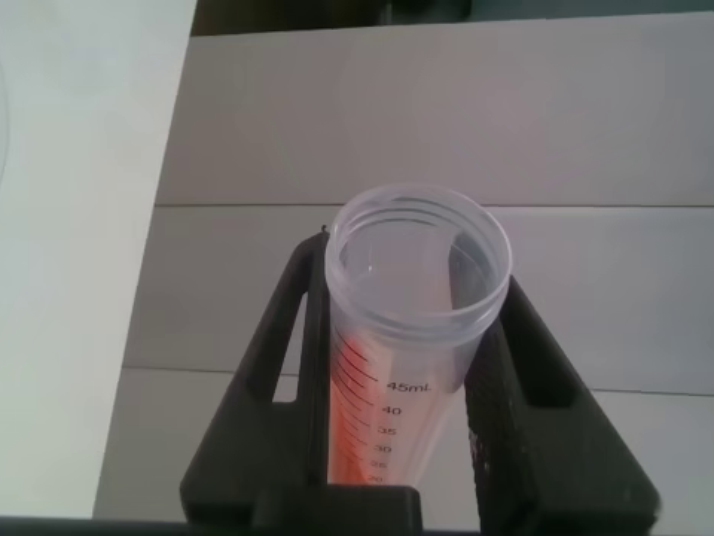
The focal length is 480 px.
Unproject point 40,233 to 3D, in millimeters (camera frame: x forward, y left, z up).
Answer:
(243, 161, 18)

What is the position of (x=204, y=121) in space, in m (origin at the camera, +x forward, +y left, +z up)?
(1.175, 0.372, 0.357)

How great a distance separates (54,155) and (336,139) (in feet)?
3.026

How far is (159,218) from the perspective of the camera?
1.175m

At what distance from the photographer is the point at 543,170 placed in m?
1.081

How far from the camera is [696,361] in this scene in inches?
41.12

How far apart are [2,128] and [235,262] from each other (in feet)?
3.004

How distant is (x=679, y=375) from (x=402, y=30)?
0.976 meters

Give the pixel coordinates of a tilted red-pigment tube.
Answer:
(399, 371)

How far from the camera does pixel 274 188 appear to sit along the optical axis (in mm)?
1163

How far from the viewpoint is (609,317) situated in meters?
1.069

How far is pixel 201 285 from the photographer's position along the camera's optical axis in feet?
3.667

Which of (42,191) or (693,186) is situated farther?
(693,186)

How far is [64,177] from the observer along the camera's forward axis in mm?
260

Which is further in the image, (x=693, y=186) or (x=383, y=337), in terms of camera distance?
(x=693, y=186)

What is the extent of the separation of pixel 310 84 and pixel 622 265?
82.7 centimetres

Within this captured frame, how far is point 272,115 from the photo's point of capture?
1155mm

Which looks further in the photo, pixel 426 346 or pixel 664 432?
pixel 664 432
